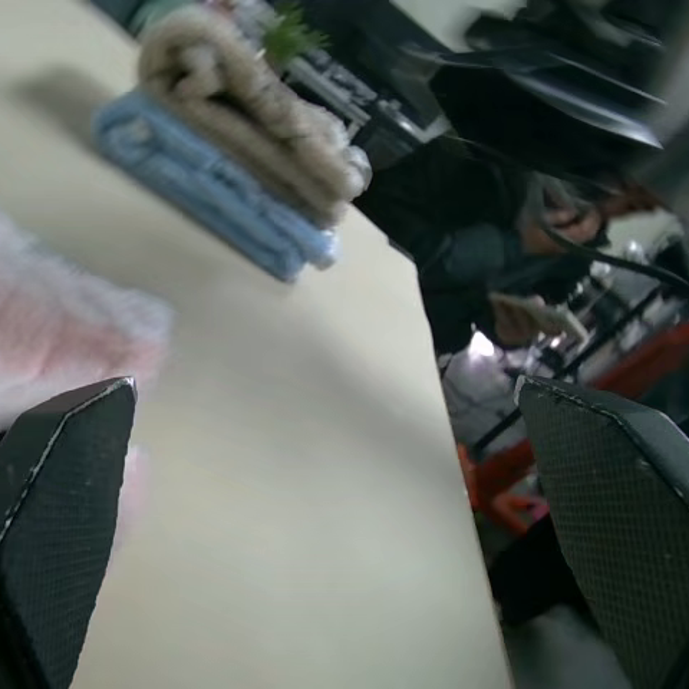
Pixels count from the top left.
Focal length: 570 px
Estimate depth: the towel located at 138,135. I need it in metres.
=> I'd say 0.316 m.
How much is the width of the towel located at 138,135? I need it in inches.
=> Around 1.6 in across.
